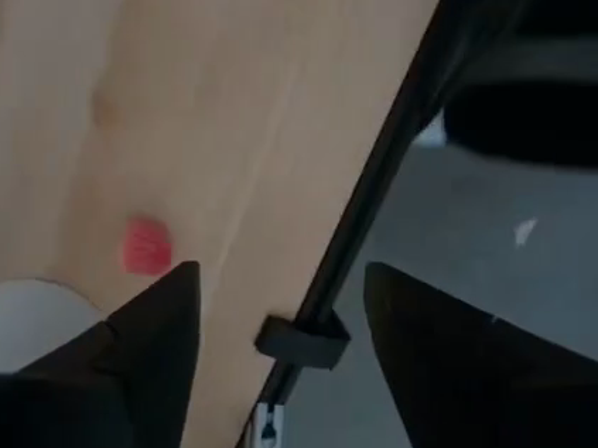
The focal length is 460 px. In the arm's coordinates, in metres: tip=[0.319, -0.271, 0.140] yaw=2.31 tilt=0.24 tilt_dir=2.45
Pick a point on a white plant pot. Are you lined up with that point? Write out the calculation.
White plant pot: pixel (12, 320)
Going straight down, the gripper lands at: (197, 161)
Gap right in the picture ≈ -0.096 m
Gap up in the picture ≈ -0.067 m
Picture right, in the arm's axes = (cos(yaw), sin(yaw)) = (cos(2.31), sin(2.31)) = (-0.674, 0.739)
Picture up, in the arm's axes = (-sin(yaw), cos(yaw)) = (-0.739, -0.674)
Move = gap right * picture right + gap up * picture up = -0.096 * (-0.674, 0.739) + (-0.067) * (-0.739, -0.674) = (0.114, -0.026) m
Target = tip + move = (0.319, -0.271) + (0.114, -0.026) = (0.433, -0.297) m
Distance to move = sqrt(0.114^2 + (-0.026)^2) = 0.117 m
Lined up (within 0.02 m)? 0.117 >= 0.02, so no
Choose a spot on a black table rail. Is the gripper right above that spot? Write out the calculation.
Black table rail: pixel (380, 161)
Going straight down, the gripper lands at: (197, 161)
Gap right in the picture ≈ 0.106 m
Gap up in the picture ≈ -0.004 m
Picture right, in the arm's axes = (cos(yaw), sin(yaw)) = (cos(2.31), sin(2.31)) = (-0.674, 0.739)
Picture up, in the arm's axes = (-sin(yaw), cos(yaw)) = (-0.739, -0.674)
Move = gap right * picture right + gap up * picture up = 0.106 * (-0.674, 0.739) + (-0.004) * (-0.739, -0.674) = (-0.068, 0.081) m
Target = tip + move = (0.319, -0.271) + (-0.068, 0.081) = (0.251, -0.190) m
Distance to move = sqrt((-0.068)^2 + 0.081^2) = 0.106 m
Lined up (within 0.02 m)? 0.106 >= 0.02, so no
